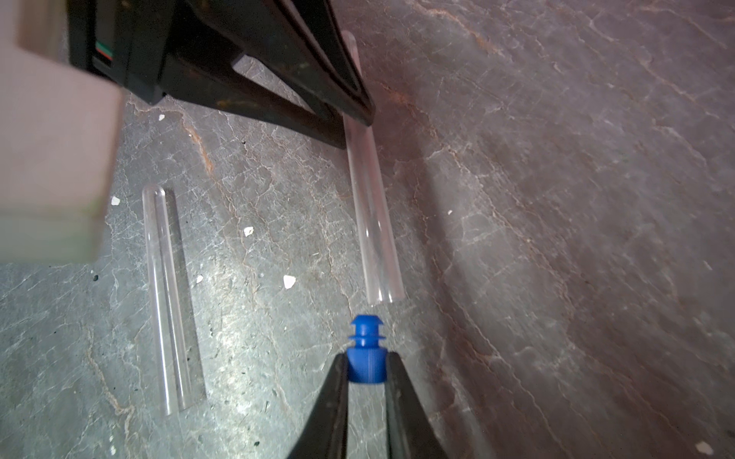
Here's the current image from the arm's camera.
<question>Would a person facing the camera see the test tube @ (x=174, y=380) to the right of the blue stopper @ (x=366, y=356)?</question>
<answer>Yes.</answer>
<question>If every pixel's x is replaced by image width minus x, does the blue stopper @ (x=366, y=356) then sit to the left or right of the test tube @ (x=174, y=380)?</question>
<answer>Left.</answer>
